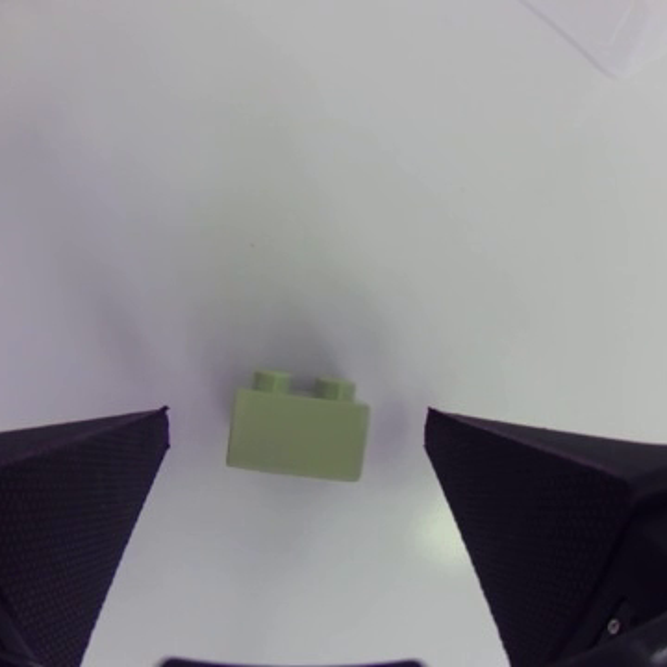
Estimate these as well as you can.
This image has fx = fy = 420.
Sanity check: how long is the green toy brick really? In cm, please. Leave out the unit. 3
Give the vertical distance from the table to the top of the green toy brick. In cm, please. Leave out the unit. 3
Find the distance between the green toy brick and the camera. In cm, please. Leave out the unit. 9
